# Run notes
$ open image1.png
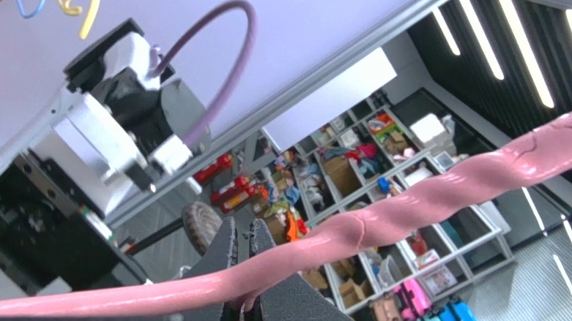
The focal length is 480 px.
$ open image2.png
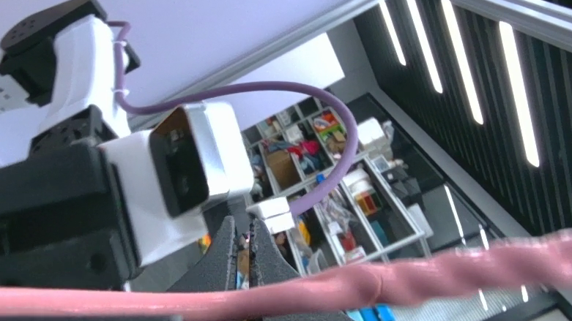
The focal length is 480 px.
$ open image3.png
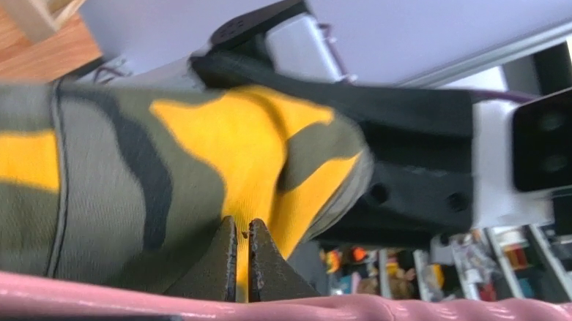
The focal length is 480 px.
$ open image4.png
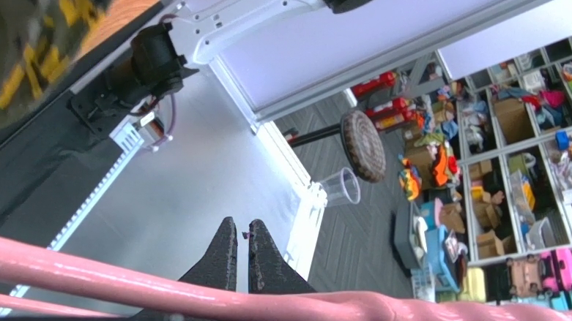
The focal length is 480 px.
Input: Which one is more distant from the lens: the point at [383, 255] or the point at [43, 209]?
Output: point at [383, 255]
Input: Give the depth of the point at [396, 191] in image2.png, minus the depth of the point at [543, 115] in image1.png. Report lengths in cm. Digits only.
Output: 76
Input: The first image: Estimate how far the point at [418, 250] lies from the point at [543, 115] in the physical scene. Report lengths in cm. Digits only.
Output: 162
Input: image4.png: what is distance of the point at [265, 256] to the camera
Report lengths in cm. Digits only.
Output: 11
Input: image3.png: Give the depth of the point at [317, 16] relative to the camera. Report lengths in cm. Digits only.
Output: 91
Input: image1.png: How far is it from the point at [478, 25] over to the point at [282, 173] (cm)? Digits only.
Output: 289
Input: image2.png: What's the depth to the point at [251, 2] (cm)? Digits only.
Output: 89
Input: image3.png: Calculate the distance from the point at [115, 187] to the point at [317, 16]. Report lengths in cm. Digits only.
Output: 84
